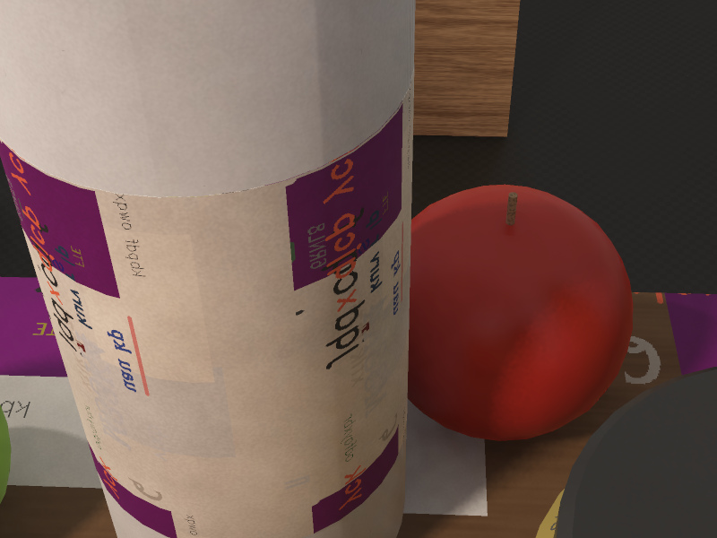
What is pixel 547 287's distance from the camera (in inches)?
11.87

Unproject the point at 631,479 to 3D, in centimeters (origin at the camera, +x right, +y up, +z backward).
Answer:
(3.9, -3.0, -15.8)

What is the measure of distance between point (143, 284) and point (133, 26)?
0.190 ft

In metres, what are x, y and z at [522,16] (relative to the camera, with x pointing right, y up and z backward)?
(0.299, 0.461, -2.001)

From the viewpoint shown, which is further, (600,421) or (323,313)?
(600,421)

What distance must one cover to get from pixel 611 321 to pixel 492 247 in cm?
4.0

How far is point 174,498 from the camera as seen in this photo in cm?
26.3

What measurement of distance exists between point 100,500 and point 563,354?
14.6 cm

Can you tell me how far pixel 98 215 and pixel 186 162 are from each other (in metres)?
0.02

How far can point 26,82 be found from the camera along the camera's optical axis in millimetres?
187

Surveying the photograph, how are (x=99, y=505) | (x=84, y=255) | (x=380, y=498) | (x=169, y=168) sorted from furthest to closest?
(x=99, y=505)
(x=380, y=498)
(x=84, y=255)
(x=169, y=168)

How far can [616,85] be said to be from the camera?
1.84 meters

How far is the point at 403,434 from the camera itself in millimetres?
298

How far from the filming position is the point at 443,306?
30.5 cm

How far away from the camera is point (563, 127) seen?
1756mm

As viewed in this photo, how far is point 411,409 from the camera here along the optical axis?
14.07 inches

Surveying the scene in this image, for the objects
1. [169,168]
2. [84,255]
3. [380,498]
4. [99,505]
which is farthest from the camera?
[99,505]

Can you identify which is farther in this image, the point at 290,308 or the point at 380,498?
the point at 380,498

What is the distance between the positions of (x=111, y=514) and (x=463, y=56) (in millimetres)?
1406

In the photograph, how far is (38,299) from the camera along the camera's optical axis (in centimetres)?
39.7

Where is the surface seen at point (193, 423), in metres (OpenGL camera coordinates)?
(-0.036, -0.034, -0.241)
